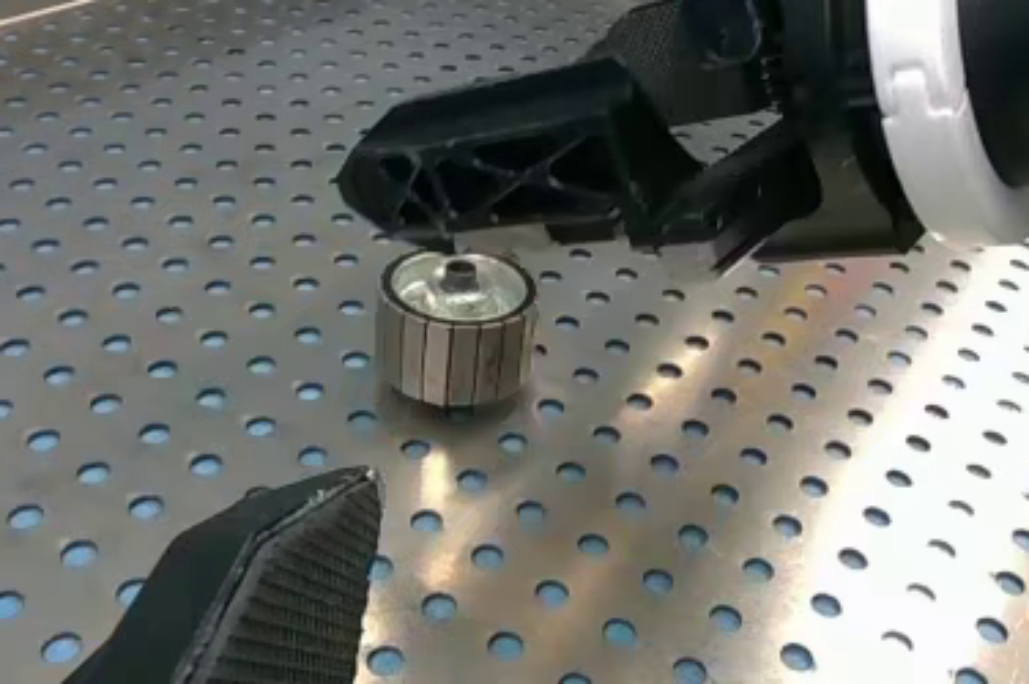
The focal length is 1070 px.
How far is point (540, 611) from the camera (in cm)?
20.4
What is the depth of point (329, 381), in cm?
25.0
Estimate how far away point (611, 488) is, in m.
0.233
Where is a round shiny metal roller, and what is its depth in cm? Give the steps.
Position in the image: (455, 313)
Endpoints: (379, 329), (532, 329)
Size in pixels = 532 − 379 = 153 px
Actual size ≈ 3.4 cm
Depth = focal length × actual size / size in pixels = 1070 × 3.4 / 153 = 23.8 cm
